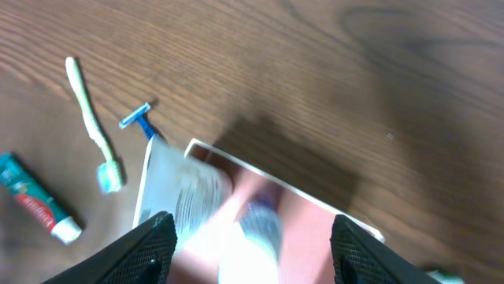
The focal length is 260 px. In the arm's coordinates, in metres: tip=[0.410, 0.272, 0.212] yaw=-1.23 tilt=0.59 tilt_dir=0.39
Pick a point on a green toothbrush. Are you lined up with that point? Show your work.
Green toothbrush: pixel (107, 170)
Spot straight below the gripper: (256, 197)
Gap right in the image ≈ -0.185 m
Gap up in the image ≈ 0.031 m
Image right, in the arm's axes = (cos(yaw), sin(yaw)) = (cos(-1.23), sin(-1.23)) = (0.334, -0.942)
Image up, in the arm's axes = (-sin(yaw), cos(yaw)) = (0.942, 0.334)
Move = gap right × image right + gap up × image up = -0.185 × (0.334, -0.942) + 0.031 × (0.942, 0.334) = (-0.033, 0.185) m
Goal = tip + move = (0.410, 0.272) + (-0.033, 0.185) = (0.377, 0.457) m
Length of the move = √((-0.033)² + 0.185²) = 0.188 m
Lined up (within 0.02 m)? 0.188 ≥ 0.02, so no
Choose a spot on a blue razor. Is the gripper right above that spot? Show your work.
Blue razor: pixel (135, 117)
Spot straight below the gripper: (256, 197)
Gap right in the image ≈ -0.155 m
Gap up in the image ≈ 0.098 m
Image right, in the arm's axes = (cos(yaw), sin(yaw)) = (cos(-1.23), sin(-1.23)) = (0.334, -0.942)
Image up, in the arm's axes = (-sin(yaw), cos(yaw)) = (0.942, 0.334)
Move = gap right × image right + gap up × image up = -0.155 × (0.334, -0.942) + 0.098 × (0.942, 0.334) = (0.041, 0.179) m
Goal = tip + move = (0.410, 0.272) + (0.041, 0.179) = (0.451, 0.451) m
Length of the move = √(0.041² + 0.179²) = 0.184 m
Lined up (within 0.02 m)? 0.184 ≥ 0.02, so no
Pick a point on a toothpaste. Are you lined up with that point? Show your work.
Toothpaste: pixel (27, 190)
Spot straight below the gripper: (256, 197)
Gap right in the image ≈ -0.285 m
Gap up in the image ≈ 0.004 m
Image right, in the arm's axes = (cos(yaw), sin(yaw)) = (cos(-1.23), sin(-1.23)) = (0.334, -0.942)
Image up, in the arm's axes = (-sin(yaw), cos(yaw)) = (0.942, 0.334)
Move = gap right × image right + gap up × image up = -0.285 × (0.334, -0.942) + 0.004 × (0.942, 0.334) = (-0.091, 0.270) m
Goal = tip + move = (0.410, 0.272) + (-0.091, 0.270) = (0.319, 0.542) m
Length of the move = √((-0.091)² + 0.270²) = 0.285 m
Lined up (within 0.02 m)? 0.285 ≥ 0.02, so no
